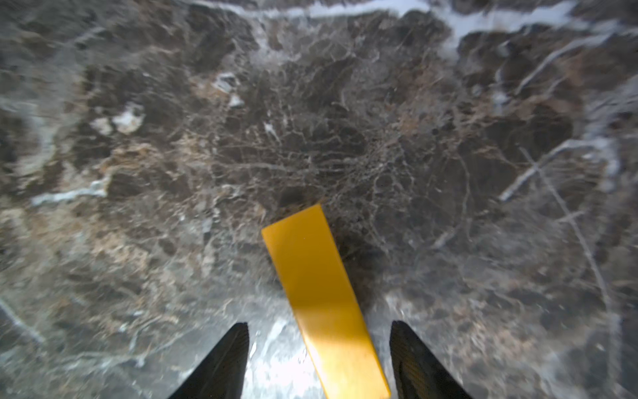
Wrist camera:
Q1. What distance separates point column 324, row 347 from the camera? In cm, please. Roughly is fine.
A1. 10 centimeters from the camera.

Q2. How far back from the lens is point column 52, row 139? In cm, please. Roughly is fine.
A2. Roughly 12 centimeters.

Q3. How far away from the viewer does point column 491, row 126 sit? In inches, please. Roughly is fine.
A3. I'd estimate 4 inches.

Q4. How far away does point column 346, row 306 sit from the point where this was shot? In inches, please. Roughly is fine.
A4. Roughly 4 inches.

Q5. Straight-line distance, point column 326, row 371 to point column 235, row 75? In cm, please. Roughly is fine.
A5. Just about 14 centimeters.

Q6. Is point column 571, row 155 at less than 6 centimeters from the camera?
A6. no

